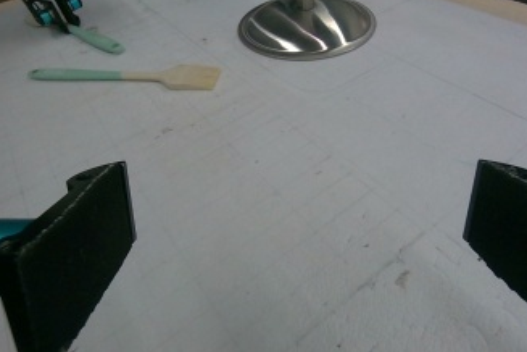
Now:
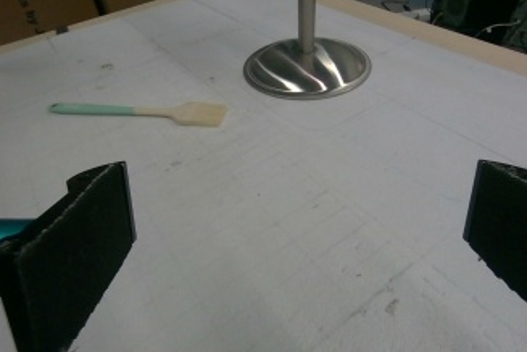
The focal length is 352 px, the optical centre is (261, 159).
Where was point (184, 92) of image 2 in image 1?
[174, 55]
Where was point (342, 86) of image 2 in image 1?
[344, 45]
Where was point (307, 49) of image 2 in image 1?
[306, 5]
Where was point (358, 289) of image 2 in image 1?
[366, 261]
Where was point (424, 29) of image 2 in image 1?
out of view
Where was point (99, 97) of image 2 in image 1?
[83, 62]
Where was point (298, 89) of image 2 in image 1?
[297, 49]
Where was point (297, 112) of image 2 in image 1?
[296, 73]
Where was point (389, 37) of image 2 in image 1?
out of view
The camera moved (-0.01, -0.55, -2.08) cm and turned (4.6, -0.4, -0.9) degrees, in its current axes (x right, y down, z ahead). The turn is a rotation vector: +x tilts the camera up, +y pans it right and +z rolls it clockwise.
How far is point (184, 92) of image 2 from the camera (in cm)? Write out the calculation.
Match in image 1: (174, 55)
Lens distortion: small
Corrected for the turn = (174, 55) rotated by (-4.6, 0.4, 0.9) degrees = (180, 84)
Parallax in y = 84 - 92 = -8 px, too small to triangulate
Estimated depth ≈ 39.2 cm
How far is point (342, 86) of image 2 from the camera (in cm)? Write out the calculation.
Match in image 1: (344, 45)
Lens distortion: small
Corrected for the turn = (344, 45) rotated by (-4.6, 0.4, 0.9) degrees = (346, 77)
Parallax in y = 77 - 86 = -9 px, too small to triangulate
Estimated depth ≈ 36.3 cm
